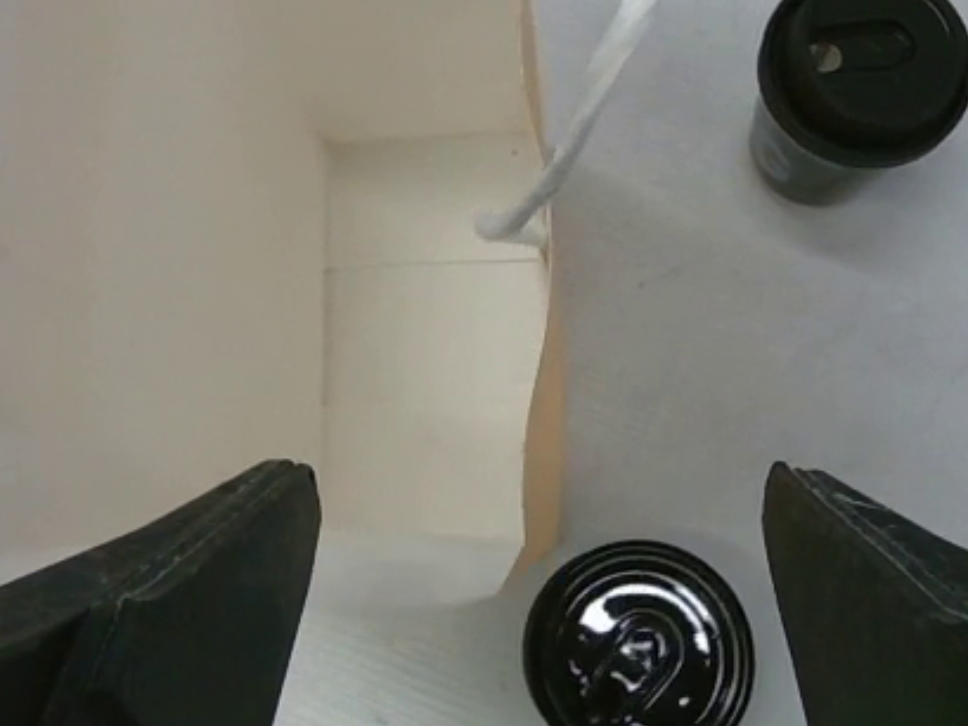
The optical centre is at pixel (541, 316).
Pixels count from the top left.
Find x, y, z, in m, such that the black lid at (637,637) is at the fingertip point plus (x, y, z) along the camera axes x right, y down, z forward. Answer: 0.042, 0.111, 0.226
